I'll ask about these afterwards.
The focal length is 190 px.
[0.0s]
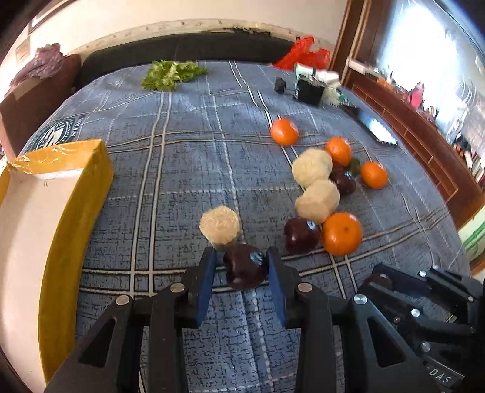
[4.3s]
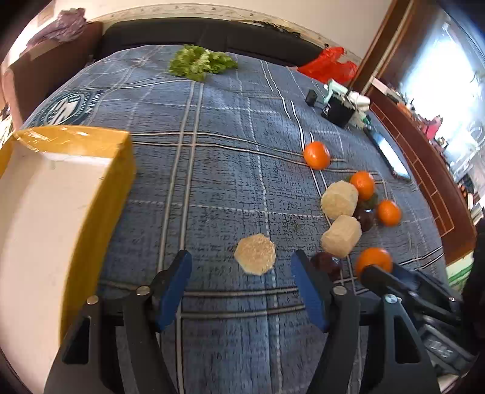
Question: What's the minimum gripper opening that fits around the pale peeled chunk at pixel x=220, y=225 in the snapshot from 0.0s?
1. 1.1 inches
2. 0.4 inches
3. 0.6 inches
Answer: 1. 1.1 inches

